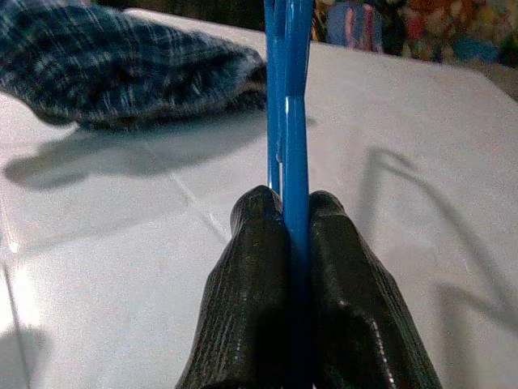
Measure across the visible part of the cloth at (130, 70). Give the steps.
True size ≈ 8.2 cm
Endpoints: (125, 127), (135, 18)
Apparent size = √((135 − 125)² + (127 − 18)²) = 109 px
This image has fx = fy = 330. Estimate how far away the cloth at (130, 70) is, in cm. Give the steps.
Distance = focal length × true size ÷ apparent size = 330 × 8.2 ÷ 109 = 24.8 cm
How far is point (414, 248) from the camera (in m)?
0.186
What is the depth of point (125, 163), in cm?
22.0
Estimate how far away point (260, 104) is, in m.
0.312
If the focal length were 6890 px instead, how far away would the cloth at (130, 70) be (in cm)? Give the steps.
Distance = focal length × true size ÷ apparent size = 6890 × 8.2 ÷ 109 = 518.3 cm
